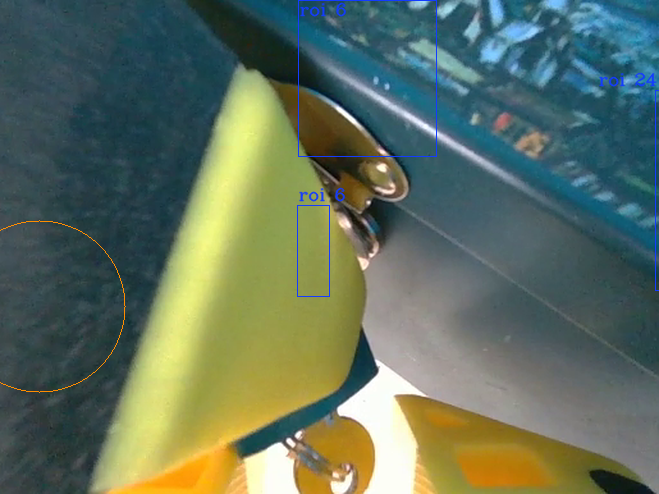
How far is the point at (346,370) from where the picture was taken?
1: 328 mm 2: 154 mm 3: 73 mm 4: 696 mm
3
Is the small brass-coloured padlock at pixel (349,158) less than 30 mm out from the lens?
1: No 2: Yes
1
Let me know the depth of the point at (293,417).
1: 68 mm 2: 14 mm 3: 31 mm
1
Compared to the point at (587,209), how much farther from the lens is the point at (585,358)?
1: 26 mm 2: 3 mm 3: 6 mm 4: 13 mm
1
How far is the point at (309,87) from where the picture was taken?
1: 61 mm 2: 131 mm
1
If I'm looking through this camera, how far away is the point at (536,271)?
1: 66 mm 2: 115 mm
1
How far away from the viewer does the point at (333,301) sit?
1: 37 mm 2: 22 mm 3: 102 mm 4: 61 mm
4
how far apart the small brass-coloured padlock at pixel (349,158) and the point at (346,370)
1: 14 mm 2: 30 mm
2
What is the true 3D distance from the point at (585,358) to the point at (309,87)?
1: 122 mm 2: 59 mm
2
